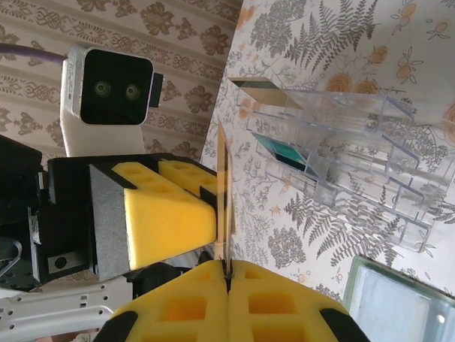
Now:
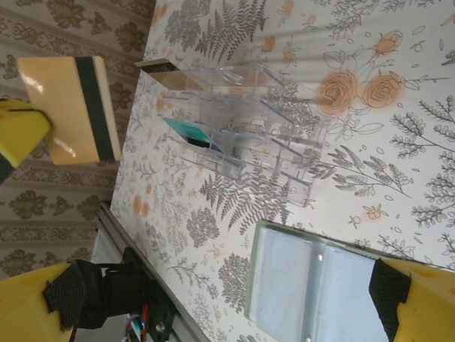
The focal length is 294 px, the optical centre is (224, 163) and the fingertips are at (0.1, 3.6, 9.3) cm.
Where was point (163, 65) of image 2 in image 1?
[261, 82]
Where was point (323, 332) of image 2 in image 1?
out of view
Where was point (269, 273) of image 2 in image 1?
[369, 320]
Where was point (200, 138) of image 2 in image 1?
[292, 158]
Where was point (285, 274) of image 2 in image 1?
[391, 328]
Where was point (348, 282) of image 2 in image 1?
out of view
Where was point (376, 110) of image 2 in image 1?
out of view
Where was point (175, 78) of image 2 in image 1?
[271, 95]
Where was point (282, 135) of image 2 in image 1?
[392, 164]
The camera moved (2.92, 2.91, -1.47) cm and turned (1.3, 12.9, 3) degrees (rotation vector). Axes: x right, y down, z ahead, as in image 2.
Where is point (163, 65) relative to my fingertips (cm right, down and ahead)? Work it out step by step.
Match in image 1: (261, 82)
Lens distortion: small
Corrected for the turn = (261, 82) rotated by (-1.3, -12.9, -3) degrees = (190, 89)
Disparity in x = 190 − 163 = 27 px
Pixels from centre = 190 − 224 = -34 px
Depth = (focal length × move right − pixels from centre × move ahead) ÷ disparity = (294 × 2.92 − (-34) × (-1.47)) ÷ 27 = (858.48 − 49.98) ÷ 27 = 808.5 ÷ 27 = 29.9 cm
Right of the camera ≈ -6.3 cm
Down from the camera ≈ -10.1 cm
Offset = (right, down, depth) − fingertips = (-6.3, -10.1, 29.9) − (0.1, 3.6, 9.3) = (-6.4, -13.7, 20.6) cm
Is that point where the fingertips would close? no
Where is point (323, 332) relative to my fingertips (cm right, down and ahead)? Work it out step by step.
Match in image 1: out of view, so can't triangulate
Depth ≈ 23.8 cm
Right of the camera ≈ 8.2 cm
Down from the camera ≈ 13.8 cm
Offset = (right, down, depth) − fingertips = (8.2, 13.8, 23.8) − (0.1, 3.6, 9.3) = (8.1, 10.2, 14.5) cm
Is that point where the fingertips would close? no
